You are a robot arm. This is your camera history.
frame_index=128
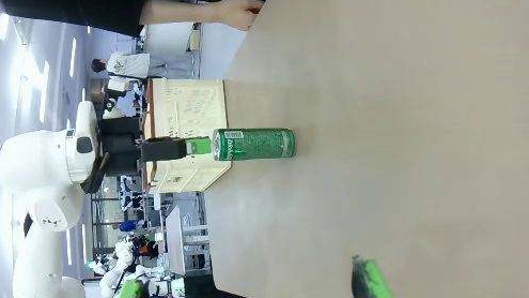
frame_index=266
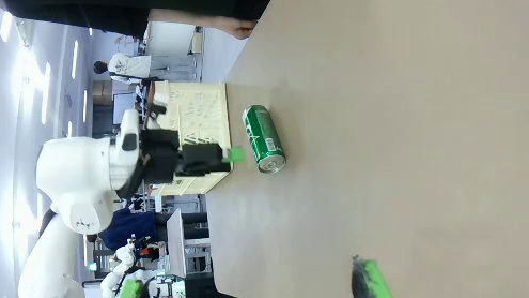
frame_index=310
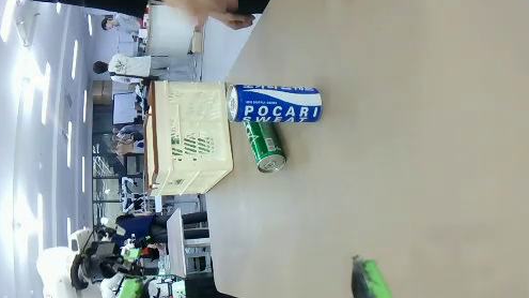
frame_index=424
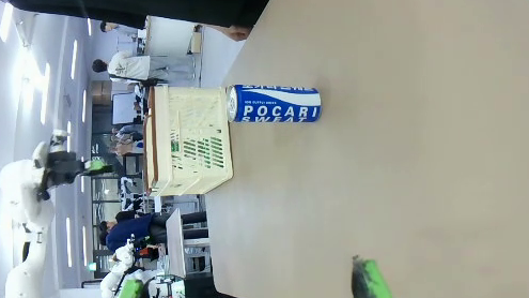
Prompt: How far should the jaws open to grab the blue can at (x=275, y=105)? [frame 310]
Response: about 47 mm

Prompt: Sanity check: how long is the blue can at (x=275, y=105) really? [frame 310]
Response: about 135 mm

